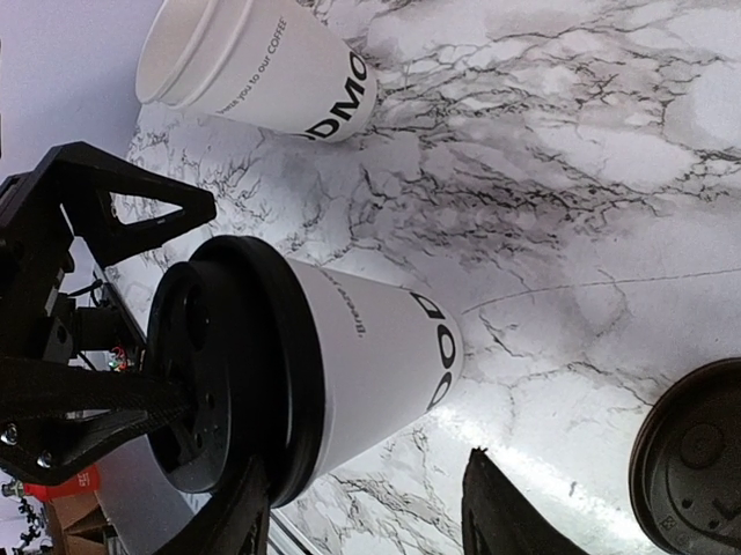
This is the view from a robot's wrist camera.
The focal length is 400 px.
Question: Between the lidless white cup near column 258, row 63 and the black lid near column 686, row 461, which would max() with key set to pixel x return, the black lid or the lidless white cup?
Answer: the black lid

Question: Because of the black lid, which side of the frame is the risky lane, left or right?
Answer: right

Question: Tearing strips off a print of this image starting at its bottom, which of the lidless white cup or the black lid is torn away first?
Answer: the black lid

